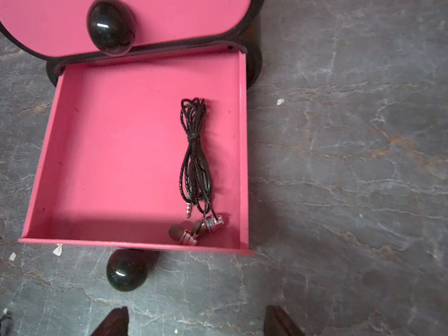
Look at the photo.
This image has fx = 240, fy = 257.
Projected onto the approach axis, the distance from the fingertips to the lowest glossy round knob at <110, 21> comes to 10.9 cm.
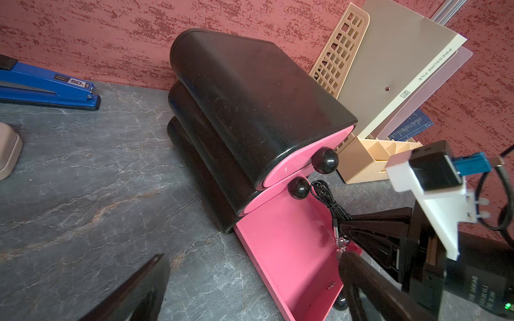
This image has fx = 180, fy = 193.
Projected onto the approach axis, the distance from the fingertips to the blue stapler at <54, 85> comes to 23.1 cm.
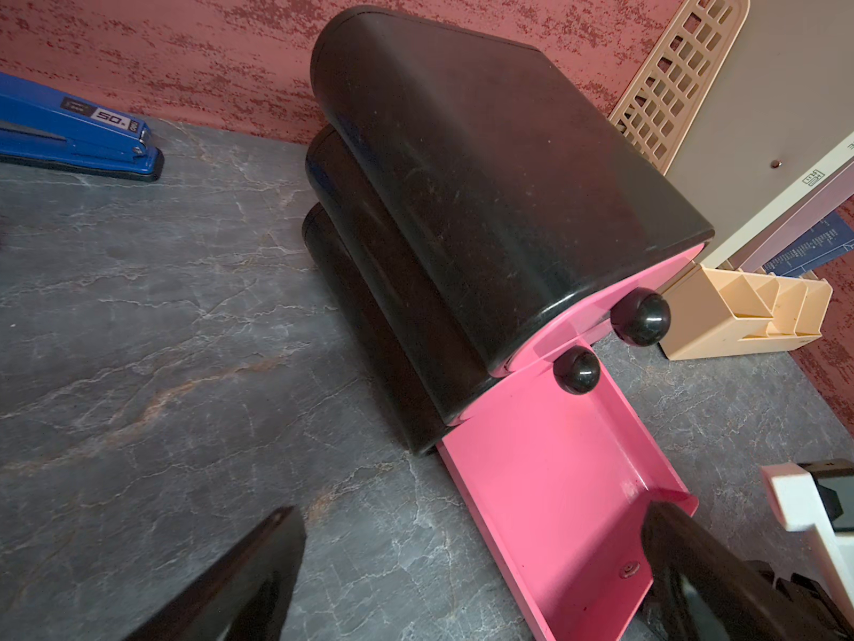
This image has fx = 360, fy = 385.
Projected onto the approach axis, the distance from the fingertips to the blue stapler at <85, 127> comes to 22.9 cm.
